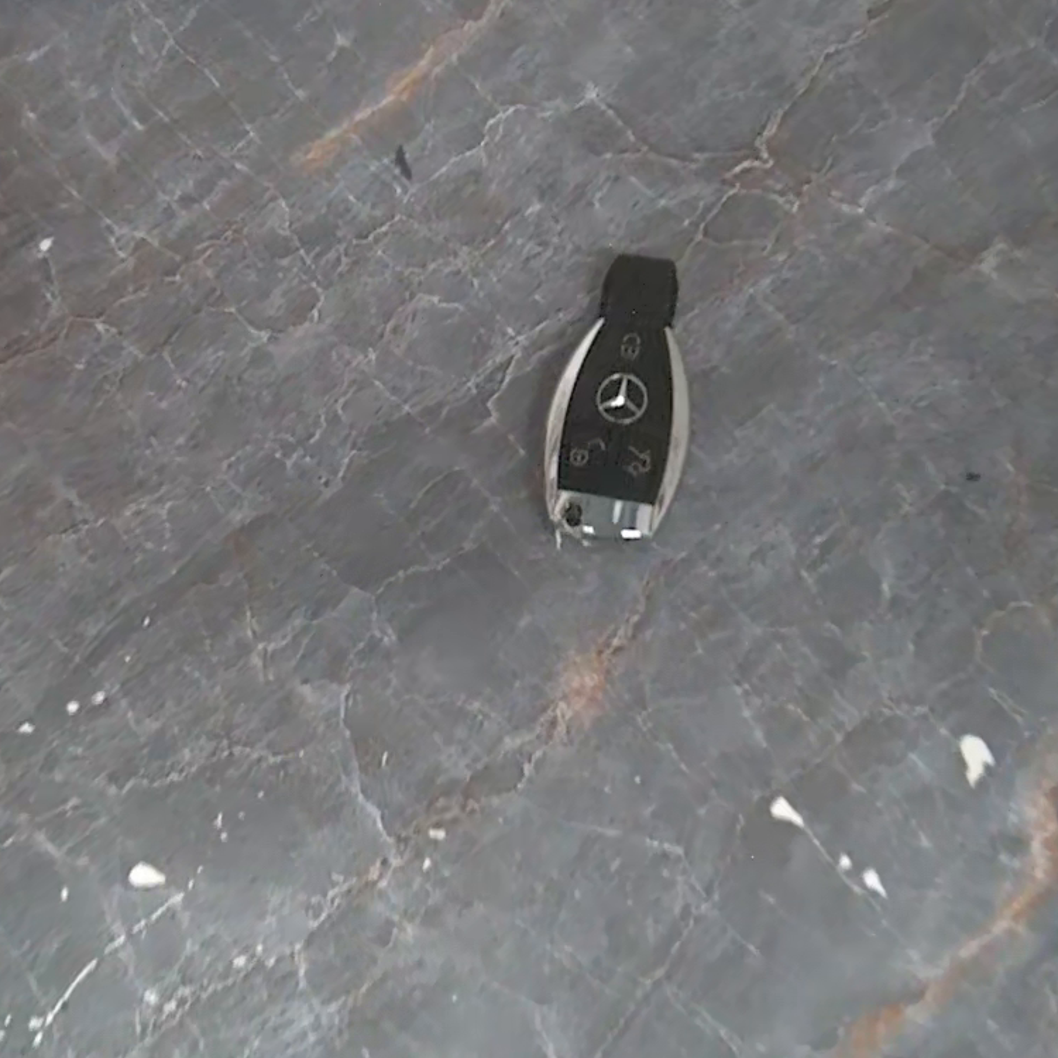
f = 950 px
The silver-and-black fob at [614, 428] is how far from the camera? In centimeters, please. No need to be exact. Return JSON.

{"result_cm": 24}

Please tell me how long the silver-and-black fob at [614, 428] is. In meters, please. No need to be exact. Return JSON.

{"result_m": 0.07}

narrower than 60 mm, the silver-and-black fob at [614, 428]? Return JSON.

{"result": true}

